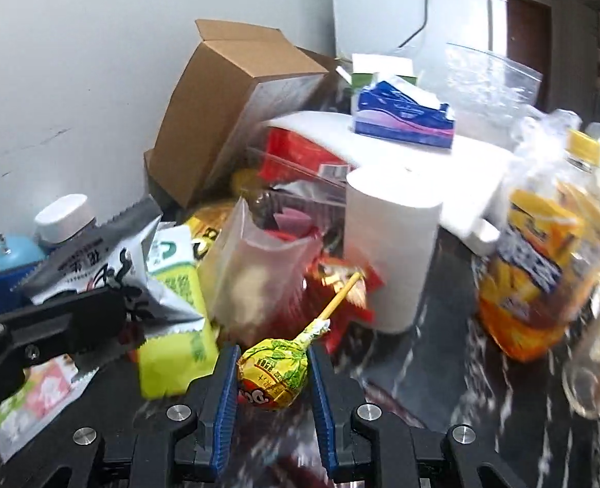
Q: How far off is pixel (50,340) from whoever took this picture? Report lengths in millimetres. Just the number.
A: 69
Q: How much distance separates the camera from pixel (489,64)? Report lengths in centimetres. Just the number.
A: 40.4
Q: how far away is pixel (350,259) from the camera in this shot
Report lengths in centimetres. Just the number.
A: 25.4
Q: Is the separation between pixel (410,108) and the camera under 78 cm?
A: Yes.
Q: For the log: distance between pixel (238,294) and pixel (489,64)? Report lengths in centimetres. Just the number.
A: 53.7
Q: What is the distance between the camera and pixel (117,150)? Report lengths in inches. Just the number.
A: 15.4
